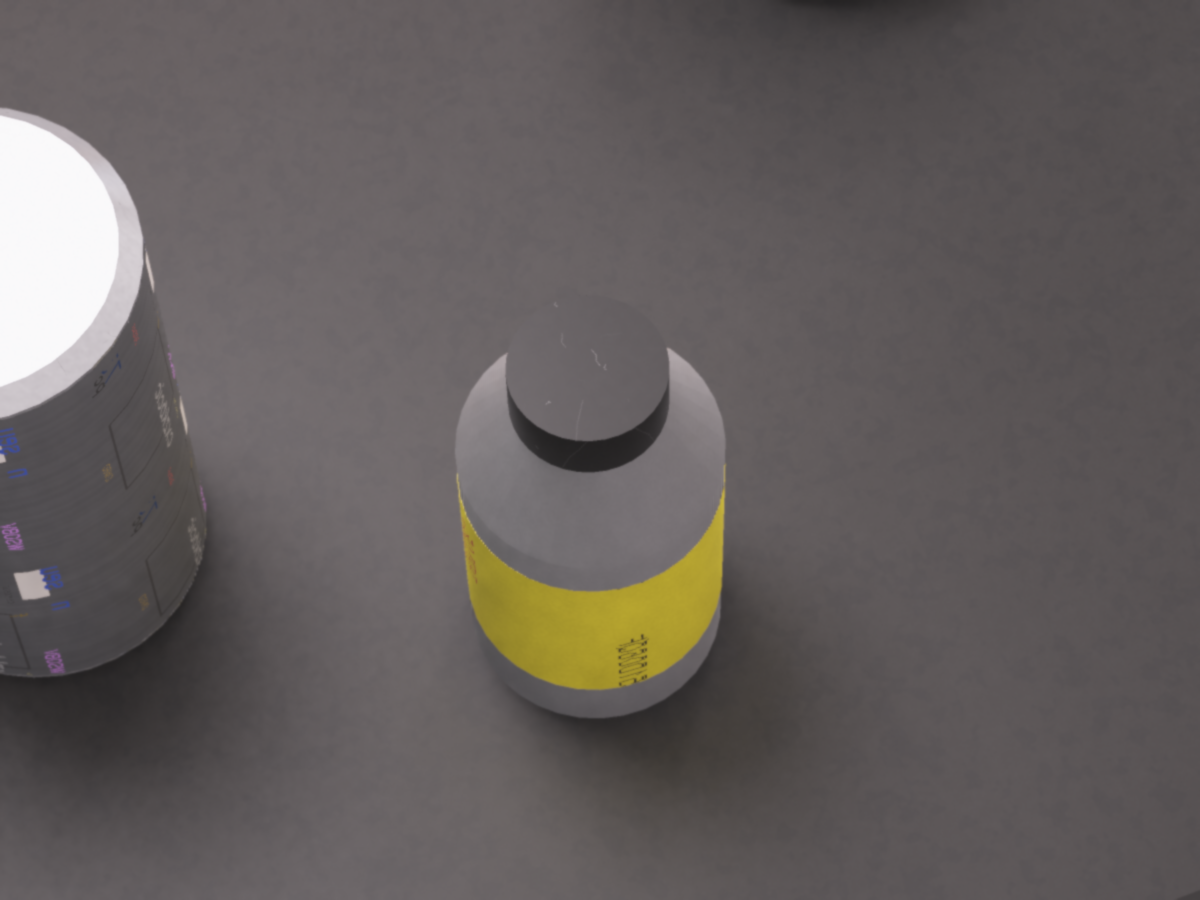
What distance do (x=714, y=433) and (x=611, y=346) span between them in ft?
0.113

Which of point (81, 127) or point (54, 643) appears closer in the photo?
point (54, 643)

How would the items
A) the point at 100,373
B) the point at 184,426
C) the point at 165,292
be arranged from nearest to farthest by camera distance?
1. the point at 100,373
2. the point at 184,426
3. the point at 165,292

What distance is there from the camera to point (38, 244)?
73.2cm

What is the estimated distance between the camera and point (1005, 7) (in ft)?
2.937

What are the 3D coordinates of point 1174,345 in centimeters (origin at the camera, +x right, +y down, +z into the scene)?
(12.1, -2.2, 85.7)

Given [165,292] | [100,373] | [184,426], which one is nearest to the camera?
[100,373]

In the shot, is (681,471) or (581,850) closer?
(681,471)

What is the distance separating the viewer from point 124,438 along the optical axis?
0.756 m

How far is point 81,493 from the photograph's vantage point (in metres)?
0.758

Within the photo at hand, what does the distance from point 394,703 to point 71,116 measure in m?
0.158

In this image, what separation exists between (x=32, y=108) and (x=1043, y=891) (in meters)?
0.280

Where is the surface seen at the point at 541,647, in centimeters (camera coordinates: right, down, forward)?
(-1.1, 3.9, 79.4)

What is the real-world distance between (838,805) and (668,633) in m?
0.052

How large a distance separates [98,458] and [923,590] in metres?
0.181

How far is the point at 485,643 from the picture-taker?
820 millimetres

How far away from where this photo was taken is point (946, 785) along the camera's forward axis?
81.4 centimetres

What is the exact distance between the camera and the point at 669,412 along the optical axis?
2.465 ft

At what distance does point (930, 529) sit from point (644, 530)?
104mm

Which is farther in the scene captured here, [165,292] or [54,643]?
[165,292]

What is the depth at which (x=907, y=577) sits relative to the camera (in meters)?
0.834

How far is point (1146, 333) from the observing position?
0.859 metres

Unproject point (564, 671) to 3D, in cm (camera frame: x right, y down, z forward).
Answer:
(-0.7, 4.4, 80.2)
